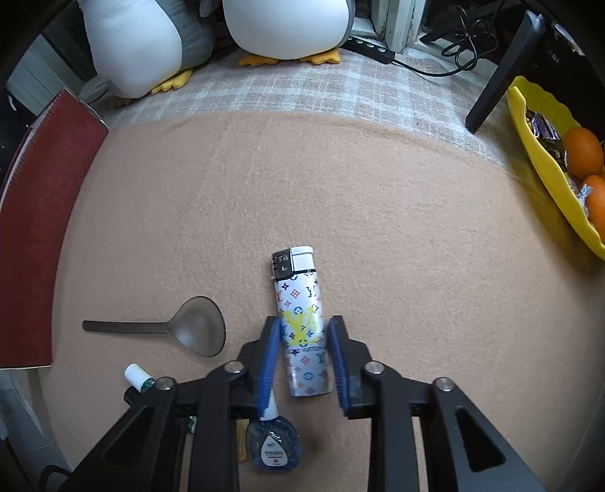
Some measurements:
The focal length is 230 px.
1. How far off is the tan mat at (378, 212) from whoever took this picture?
13.3 centimetres.
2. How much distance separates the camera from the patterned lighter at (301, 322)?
11.6 centimetres.
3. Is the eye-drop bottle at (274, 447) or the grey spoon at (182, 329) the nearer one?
The eye-drop bottle.
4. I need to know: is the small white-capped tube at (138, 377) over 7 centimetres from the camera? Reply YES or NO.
YES.
